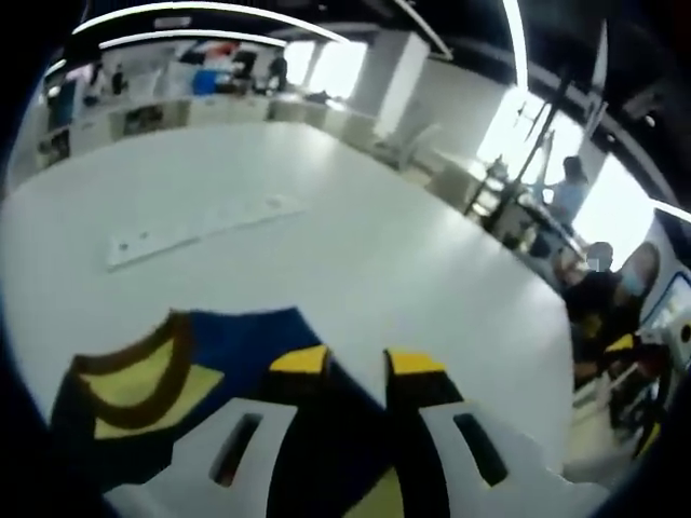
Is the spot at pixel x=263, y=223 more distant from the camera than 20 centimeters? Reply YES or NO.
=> YES
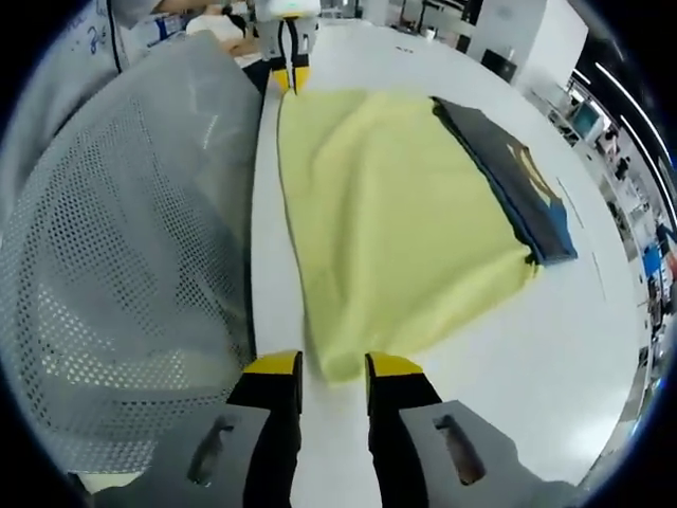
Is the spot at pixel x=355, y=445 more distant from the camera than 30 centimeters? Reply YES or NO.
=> NO
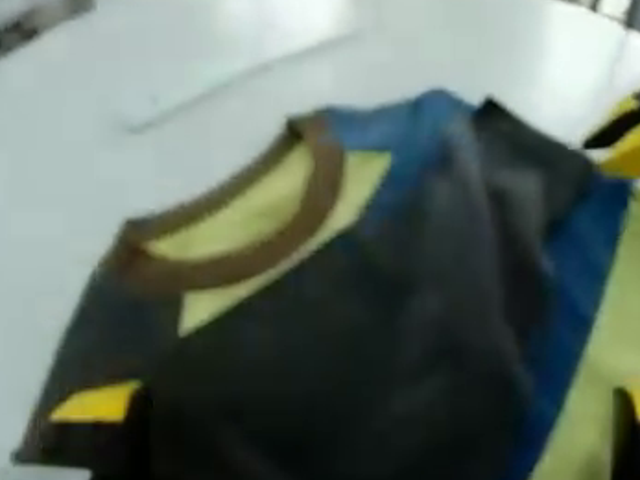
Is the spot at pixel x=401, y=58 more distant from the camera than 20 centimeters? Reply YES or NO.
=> YES
